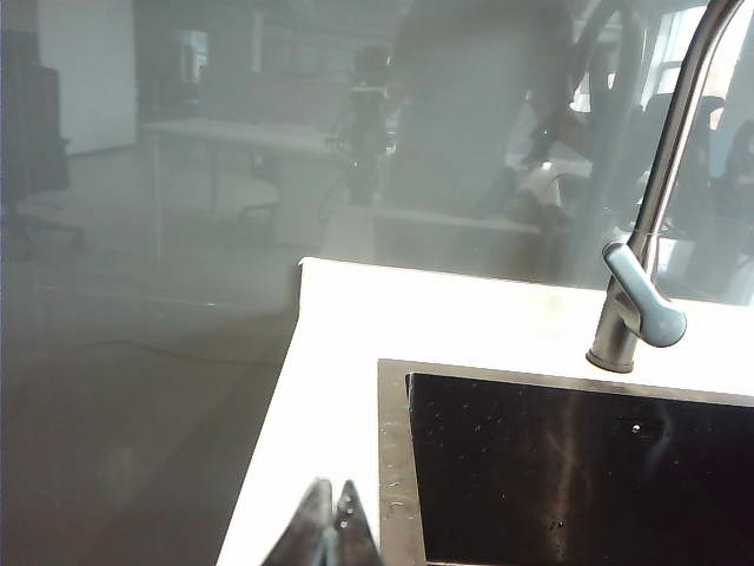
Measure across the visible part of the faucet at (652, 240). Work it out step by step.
Actual span ≈ 29.5 cm
Edges: (630, 370), (685, 57)
Apparent span = √((685 − 630)² + (370 − 57)²) = 318 px
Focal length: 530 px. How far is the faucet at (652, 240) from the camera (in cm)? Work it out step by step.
Distance = focal length × actual span / apparent span = 530 × 29.5 / 318 = 49.2 cm
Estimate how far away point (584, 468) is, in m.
0.508
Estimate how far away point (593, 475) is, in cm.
51.1
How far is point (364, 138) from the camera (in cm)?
55.3
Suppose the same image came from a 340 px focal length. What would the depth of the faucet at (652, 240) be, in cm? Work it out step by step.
Distance = focal length × actual span / apparent span = 340 × 29.5 / 318 = 31.5 cm
